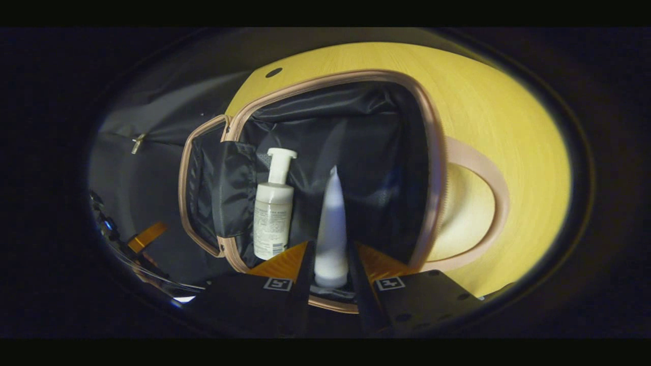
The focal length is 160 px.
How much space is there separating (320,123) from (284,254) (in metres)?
0.187

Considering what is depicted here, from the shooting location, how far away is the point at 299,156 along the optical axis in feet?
0.675

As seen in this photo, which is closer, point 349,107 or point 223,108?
point 349,107

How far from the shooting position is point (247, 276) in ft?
0.233

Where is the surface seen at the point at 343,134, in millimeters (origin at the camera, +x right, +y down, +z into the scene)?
(22, -87, 181)

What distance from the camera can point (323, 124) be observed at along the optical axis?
191mm

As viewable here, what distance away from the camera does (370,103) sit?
0.141 meters

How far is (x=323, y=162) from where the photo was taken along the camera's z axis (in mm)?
194

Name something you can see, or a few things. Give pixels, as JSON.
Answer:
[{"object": "white tube", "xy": [331, 223]}, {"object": "white pump bottle", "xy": [273, 208]}]

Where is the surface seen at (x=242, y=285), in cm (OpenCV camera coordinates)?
(-4.7, 5.8, 6.1)

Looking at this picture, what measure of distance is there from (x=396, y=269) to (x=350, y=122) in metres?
0.190

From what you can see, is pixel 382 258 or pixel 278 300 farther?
pixel 382 258

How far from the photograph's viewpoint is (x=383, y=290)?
6.2cm

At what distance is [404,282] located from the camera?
2.59 inches

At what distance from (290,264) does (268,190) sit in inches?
4.24

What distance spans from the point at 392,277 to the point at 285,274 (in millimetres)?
71

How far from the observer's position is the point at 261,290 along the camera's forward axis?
0.060m
